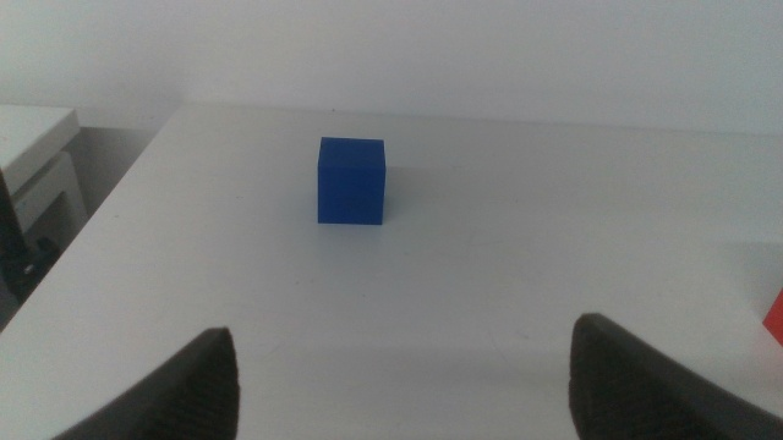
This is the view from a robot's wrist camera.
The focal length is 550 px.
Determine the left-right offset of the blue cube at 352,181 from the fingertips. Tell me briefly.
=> Approximately 3.2 cm to the left.
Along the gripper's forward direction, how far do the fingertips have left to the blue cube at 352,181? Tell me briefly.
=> 29.7 cm.
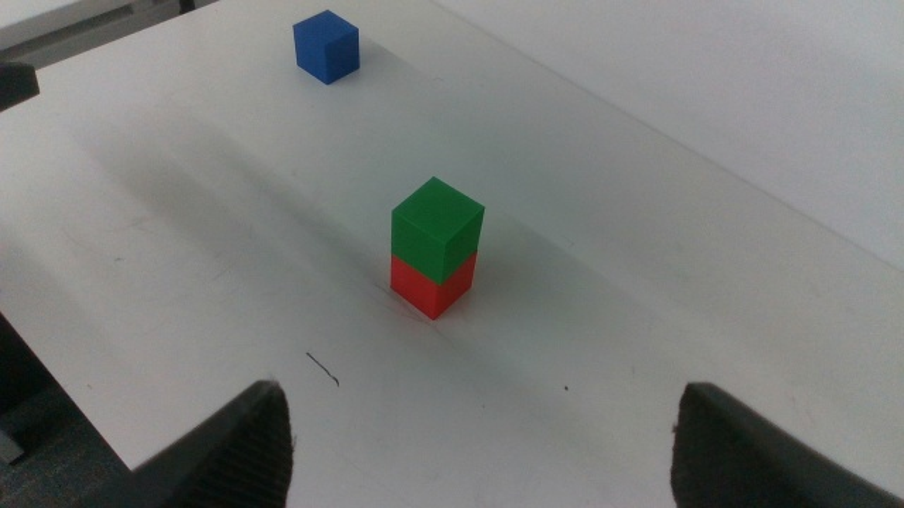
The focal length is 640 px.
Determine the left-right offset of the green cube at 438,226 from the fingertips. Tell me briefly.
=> Approximately 1.8 cm to the left.
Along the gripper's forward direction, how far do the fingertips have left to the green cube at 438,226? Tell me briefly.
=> 34.0 cm.
